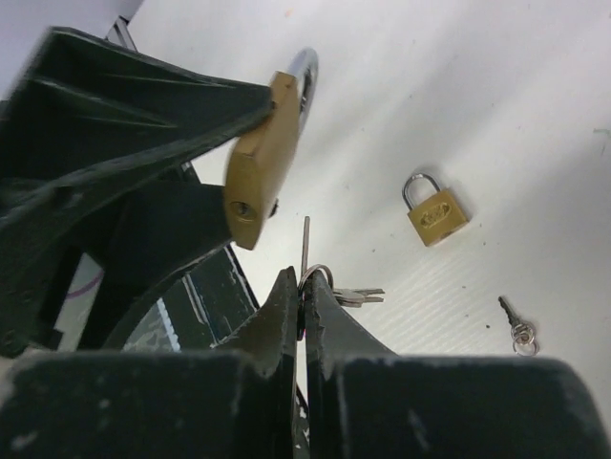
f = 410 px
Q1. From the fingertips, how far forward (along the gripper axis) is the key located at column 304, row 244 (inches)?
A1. Roughly 5.9 in.

